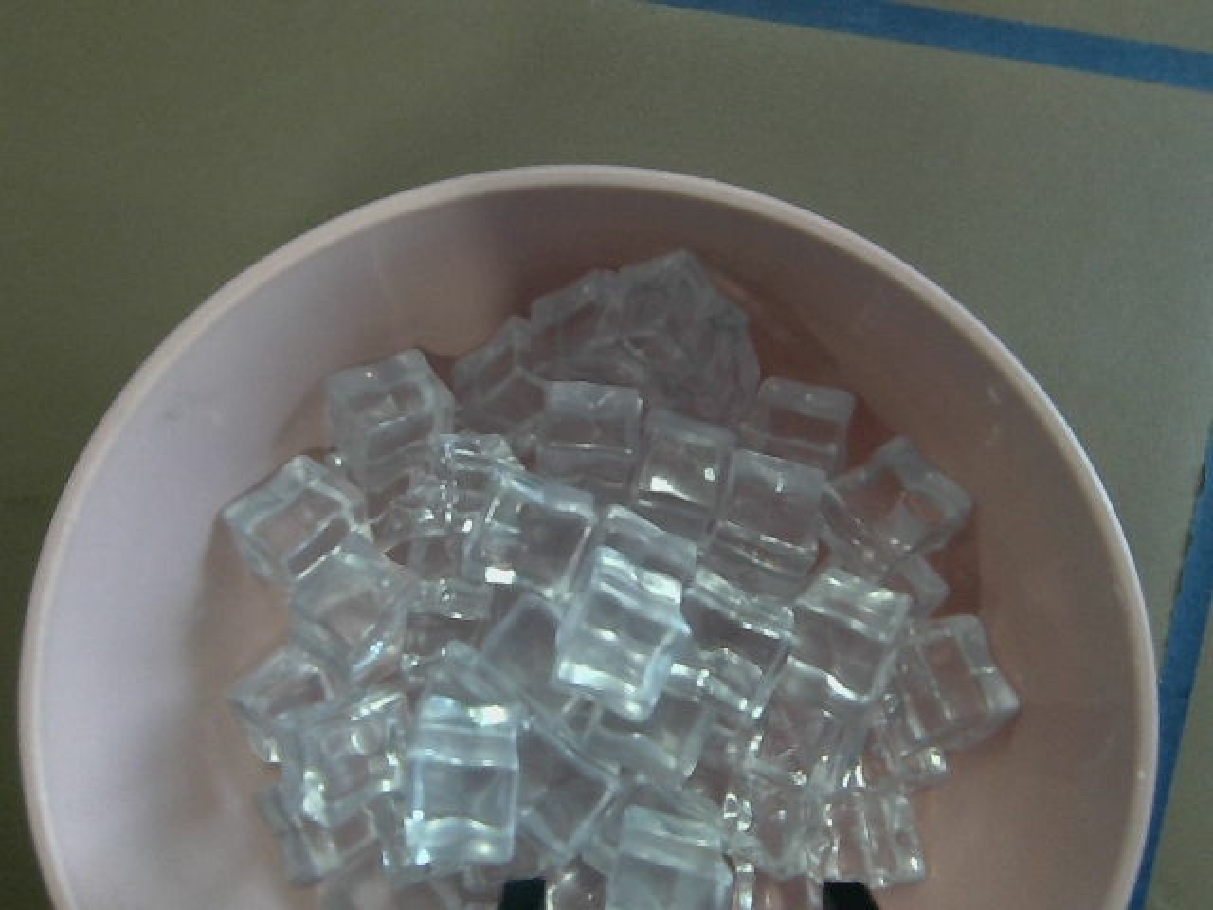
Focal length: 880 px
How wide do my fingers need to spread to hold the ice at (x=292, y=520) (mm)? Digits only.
29
